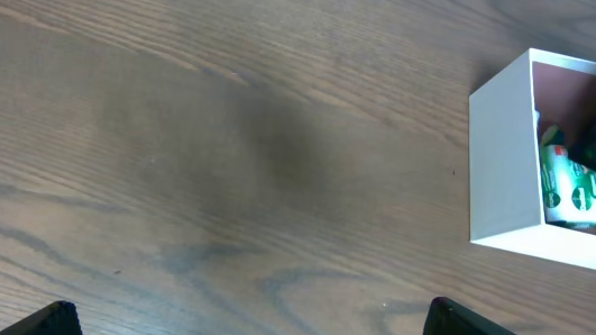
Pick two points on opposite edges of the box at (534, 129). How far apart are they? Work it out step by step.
True size ≈ 21.3 cm
Endpoints: (534, 50), (534, 255)
Apparent size = 255 - 50 = 205 px
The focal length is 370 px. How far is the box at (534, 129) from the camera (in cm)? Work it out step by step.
Depth = focal length * true size / apparent size = 370 * 21.3 / 205 = 38.4 cm
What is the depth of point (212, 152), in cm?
39.4
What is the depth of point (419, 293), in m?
0.374
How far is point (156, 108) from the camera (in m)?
0.401
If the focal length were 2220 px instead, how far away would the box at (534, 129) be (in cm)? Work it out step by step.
Depth = focal length * true size / apparent size = 2220 * 21.3 / 205 = 230.7 cm
